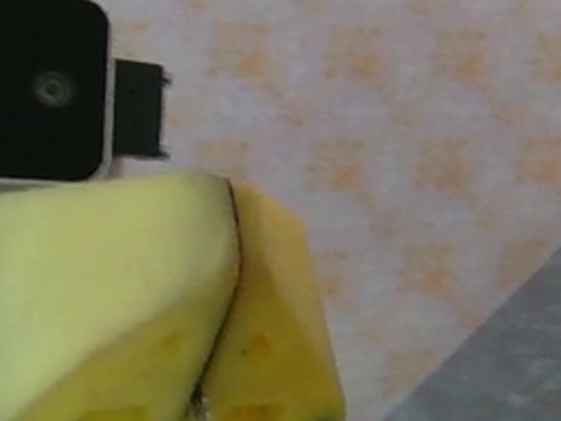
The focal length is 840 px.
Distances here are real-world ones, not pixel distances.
**Question:** Distance of the spot at (452, 198) relative to the spot at (145, 303)?
**Answer:** 647 mm.

**Question:** Which lies at the greater depth: the spot at (87, 91) or the spot at (452, 198)?
**Answer:** The spot at (452, 198).

**Question:** Checking: how far is the spot at (278, 31) from the spot at (87, 91)?
**Answer:** 506 mm.

**Question:** dist the spot at (282, 33) to the spot at (76, 241)?
**Answer:** 592 mm.

**Question:** What distance separates the spot at (145, 303) from the camera?
**Answer:** 99 mm.

**Question:** Along the viewing direction, how far away is the spot at (76, 241)?
**Answer:** 106 mm.

**Question:** Which is nearer to the camera, would you say: the spot at (551, 366) or the spot at (282, 33)?
**Answer:** The spot at (551, 366).

